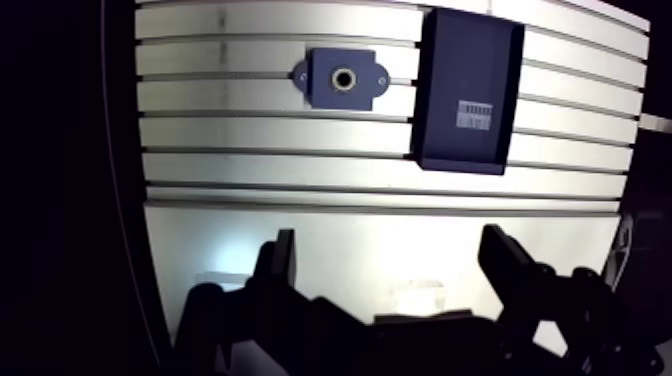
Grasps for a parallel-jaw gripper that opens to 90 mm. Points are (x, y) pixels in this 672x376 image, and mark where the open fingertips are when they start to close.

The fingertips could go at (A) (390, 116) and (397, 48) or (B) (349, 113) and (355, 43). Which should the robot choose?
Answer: B

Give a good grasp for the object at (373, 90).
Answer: [[349, 114], [354, 43]]

